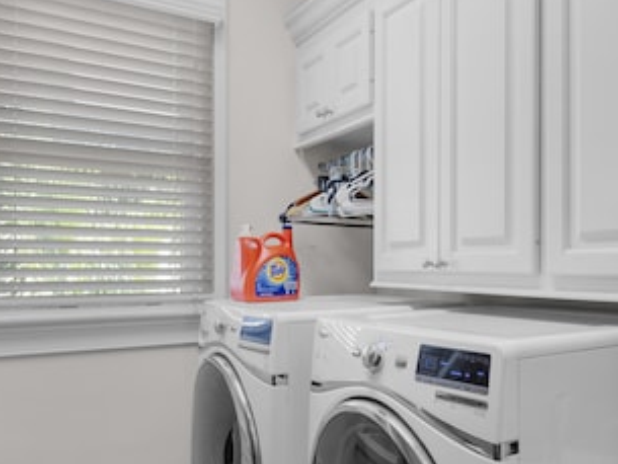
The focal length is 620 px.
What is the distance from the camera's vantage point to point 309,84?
8.19 ft

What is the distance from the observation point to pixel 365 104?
211 centimetres

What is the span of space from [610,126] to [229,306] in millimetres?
1226

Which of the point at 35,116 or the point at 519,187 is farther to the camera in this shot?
the point at 35,116

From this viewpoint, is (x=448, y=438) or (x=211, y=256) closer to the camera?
(x=448, y=438)

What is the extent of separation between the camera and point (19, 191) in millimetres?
2130

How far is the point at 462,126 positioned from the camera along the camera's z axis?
5.34 ft

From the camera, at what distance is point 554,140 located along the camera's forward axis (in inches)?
52.8

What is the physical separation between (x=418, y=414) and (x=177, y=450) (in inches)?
54.7

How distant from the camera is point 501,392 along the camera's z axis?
3.25 feet

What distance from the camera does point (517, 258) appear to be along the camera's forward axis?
1433mm

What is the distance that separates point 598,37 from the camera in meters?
1.25

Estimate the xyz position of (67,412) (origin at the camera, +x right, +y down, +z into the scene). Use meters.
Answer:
(-0.78, 0.60, 2.14)

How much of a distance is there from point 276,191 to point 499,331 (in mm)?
1452

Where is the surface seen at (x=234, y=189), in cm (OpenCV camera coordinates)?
(-27, -16, 244)

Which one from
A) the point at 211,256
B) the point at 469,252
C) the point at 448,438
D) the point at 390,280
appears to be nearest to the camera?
the point at 448,438

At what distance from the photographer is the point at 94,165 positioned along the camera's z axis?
2.23 metres

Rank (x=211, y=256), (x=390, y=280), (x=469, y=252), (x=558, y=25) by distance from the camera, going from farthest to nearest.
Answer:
(x=211, y=256), (x=390, y=280), (x=469, y=252), (x=558, y=25)

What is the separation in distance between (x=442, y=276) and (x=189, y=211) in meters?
1.05

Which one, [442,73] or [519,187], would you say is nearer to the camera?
[519,187]

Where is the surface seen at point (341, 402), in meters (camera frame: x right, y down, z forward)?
(0.08, 0.39, 1.38)

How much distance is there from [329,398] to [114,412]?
42.1 inches

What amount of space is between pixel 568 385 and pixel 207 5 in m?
1.94
